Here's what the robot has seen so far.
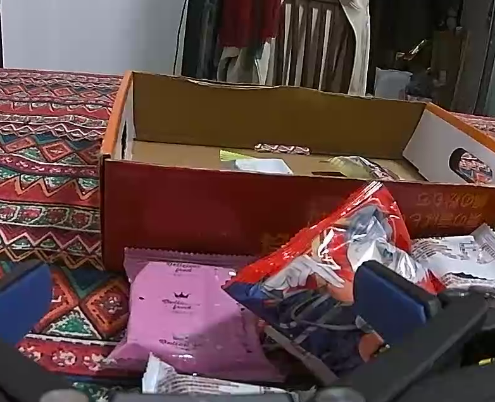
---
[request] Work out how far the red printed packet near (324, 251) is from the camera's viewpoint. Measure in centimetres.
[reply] 19.1
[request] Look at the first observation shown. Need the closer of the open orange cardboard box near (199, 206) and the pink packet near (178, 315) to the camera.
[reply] pink packet
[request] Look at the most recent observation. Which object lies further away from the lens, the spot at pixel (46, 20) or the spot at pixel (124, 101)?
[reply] spot at pixel (46, 20)
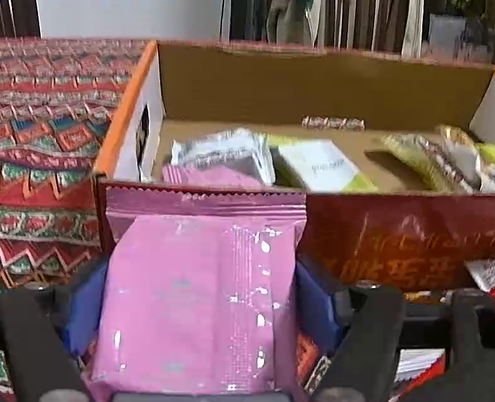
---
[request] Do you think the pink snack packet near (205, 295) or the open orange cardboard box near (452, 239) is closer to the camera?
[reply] pink snack packet
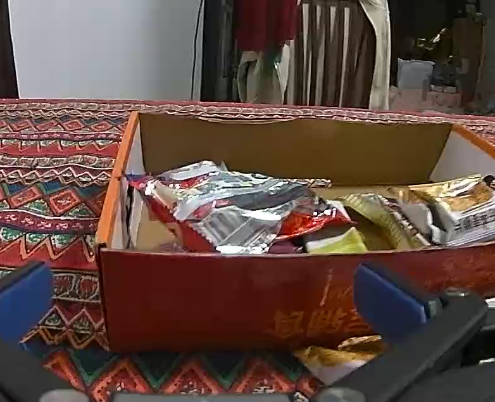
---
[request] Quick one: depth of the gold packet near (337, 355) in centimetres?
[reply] 23.7
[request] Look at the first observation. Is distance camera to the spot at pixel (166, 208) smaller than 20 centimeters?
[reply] No.
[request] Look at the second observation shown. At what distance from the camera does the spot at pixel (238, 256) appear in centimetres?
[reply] 14.5
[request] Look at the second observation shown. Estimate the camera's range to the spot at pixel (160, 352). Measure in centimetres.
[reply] 11.7
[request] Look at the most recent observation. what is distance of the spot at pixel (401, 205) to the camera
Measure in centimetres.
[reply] 34.6
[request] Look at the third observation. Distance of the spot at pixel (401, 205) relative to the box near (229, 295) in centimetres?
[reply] 17.5
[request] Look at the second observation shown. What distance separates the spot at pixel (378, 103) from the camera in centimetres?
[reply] 40.8
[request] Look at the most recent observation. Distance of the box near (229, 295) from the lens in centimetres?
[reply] 23.0
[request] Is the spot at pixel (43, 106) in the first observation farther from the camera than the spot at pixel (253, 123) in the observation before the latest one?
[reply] Yes.
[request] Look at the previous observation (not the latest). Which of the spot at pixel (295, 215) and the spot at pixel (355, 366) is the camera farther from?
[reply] spot at pixel (295, 215)
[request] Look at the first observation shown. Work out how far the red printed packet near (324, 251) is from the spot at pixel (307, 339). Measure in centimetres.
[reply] 3.6
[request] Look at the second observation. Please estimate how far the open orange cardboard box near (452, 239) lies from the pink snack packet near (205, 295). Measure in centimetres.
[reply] 13.2
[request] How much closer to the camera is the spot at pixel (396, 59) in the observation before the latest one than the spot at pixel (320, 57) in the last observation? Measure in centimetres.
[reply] 125.5
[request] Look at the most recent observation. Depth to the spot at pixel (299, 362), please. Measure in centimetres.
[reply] 25.2
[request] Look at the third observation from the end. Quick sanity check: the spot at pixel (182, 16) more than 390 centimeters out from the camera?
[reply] No.
